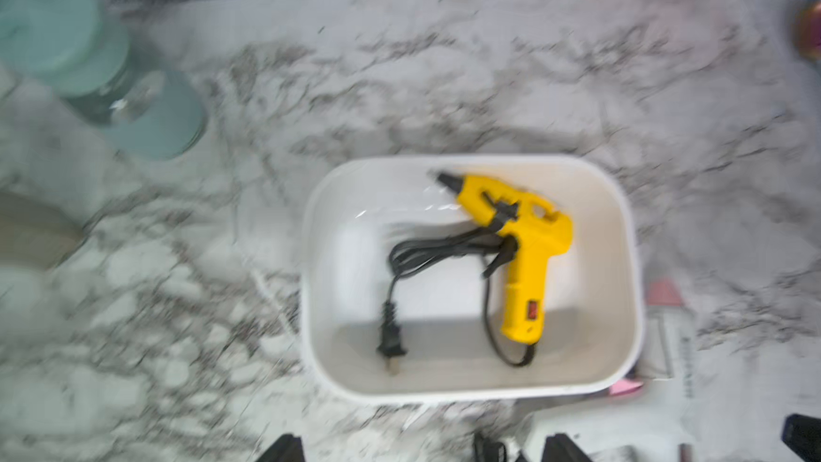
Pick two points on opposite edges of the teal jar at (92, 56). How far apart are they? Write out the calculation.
True size ≈ 6.1 cm
Edge pixels: (57, 94), (123, 25)
Size in the image = √((123 - 57)² + (94 - 25)²) = 95 px
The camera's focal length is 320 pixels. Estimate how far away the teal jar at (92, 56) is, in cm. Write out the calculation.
Depth = focal length · true size / size in the image = 320 · 6.1 / 95 = 20.5 cm
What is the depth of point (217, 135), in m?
0.290
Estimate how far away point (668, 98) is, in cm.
31.6
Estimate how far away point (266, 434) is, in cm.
25.9
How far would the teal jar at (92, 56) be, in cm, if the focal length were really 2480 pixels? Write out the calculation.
Depth = focal length · true size / size in the image = 2480 · 6.1 / 95 = 159.2 cm
